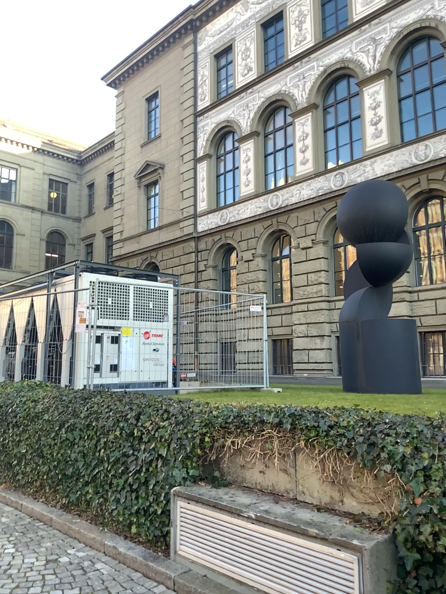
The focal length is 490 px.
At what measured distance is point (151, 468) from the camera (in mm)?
4172

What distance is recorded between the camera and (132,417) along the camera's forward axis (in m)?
4.77

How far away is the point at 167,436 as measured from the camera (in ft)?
14.0

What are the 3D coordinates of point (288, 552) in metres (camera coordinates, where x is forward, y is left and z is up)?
(2.97, -0.40, -1.58)

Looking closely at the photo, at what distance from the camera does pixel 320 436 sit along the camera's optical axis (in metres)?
3.29

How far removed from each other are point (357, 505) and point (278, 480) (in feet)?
2.19

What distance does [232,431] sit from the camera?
3.87 meters

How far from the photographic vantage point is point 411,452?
2764mm

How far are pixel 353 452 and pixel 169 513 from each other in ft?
5.37

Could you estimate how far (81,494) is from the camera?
4930mm

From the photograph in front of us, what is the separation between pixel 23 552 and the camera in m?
4.03

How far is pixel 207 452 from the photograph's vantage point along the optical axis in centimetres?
396

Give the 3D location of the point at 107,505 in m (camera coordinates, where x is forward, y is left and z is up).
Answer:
(4.56, 1.06, -1.99)

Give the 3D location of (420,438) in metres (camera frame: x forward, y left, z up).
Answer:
(2.77, -1.11, -0.83)
